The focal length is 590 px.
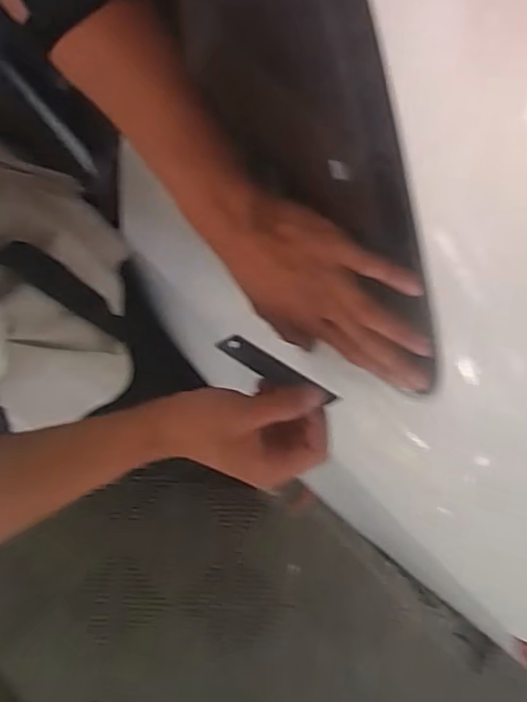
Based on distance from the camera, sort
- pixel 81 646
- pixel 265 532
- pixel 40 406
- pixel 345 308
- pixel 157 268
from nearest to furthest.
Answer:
pixel 345 308 < pixel 40 406 < pixel 157 268 < pixel 81 646 < pixel 265 532

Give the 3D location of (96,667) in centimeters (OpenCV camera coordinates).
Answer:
(-35.5, 68.9, 137.9)

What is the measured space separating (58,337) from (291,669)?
3.371 feet

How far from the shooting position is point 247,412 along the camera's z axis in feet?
1.351

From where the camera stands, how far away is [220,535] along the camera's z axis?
1549 mm

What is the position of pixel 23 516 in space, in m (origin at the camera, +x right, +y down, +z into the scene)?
(-0.170, 0.118, 0.455)

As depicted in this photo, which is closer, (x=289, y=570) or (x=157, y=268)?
(x=157, y=268)

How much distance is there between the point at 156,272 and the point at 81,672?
1.099 m

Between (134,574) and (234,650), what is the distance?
0.320 meters

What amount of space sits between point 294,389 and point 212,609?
3.870 feet

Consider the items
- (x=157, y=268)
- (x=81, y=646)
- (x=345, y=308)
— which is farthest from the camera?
(x=81, y=646)

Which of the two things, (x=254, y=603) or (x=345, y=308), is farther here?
(x=254, y=603)

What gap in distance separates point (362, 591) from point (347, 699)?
0.251 metres

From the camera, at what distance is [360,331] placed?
0.407m

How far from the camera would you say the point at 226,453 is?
41.7 cm

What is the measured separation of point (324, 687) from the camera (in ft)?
4.102

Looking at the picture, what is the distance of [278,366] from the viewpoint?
43.5cm

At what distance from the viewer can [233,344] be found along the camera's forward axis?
0.449m

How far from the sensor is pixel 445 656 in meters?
1.297

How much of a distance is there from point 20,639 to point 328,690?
0.698m

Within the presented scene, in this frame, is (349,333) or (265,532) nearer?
(349,333)

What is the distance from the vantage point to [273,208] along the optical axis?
0.405m

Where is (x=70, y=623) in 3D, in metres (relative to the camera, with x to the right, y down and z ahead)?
(-0.428, 0.617, 1.438)
